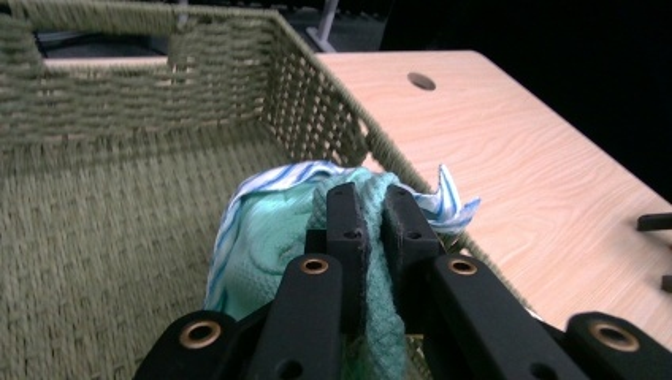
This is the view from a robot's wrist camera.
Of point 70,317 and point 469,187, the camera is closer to point 70,317.
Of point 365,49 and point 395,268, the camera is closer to point 395,268.
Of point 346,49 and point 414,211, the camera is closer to point 414,211.
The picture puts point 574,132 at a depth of 23.6 in.
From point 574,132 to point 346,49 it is 65.1 in.
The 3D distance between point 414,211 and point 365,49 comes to 86.9 in.
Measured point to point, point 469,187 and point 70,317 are 15.2 in apart.
